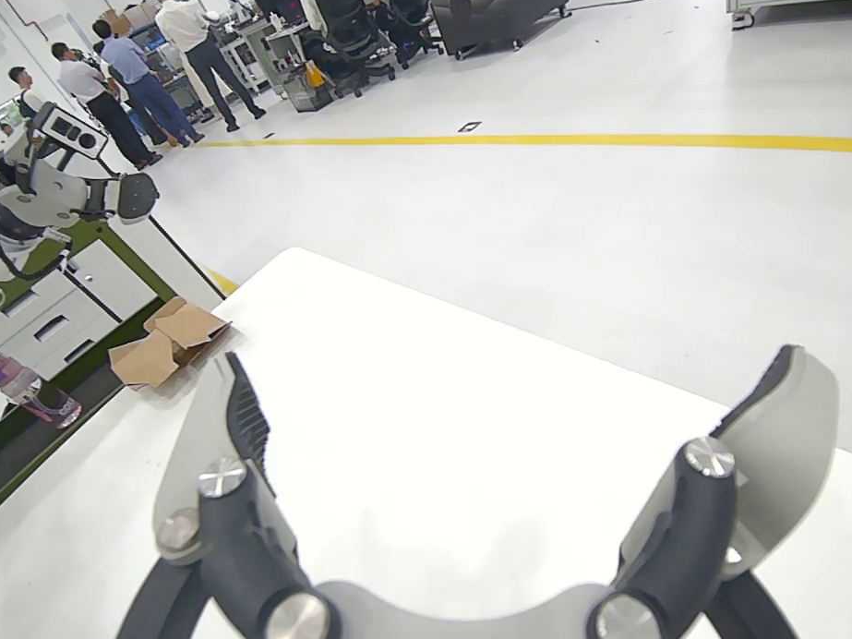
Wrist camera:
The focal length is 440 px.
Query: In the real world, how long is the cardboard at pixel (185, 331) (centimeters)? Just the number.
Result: 14
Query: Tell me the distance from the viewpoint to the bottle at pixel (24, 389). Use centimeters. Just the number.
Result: 82
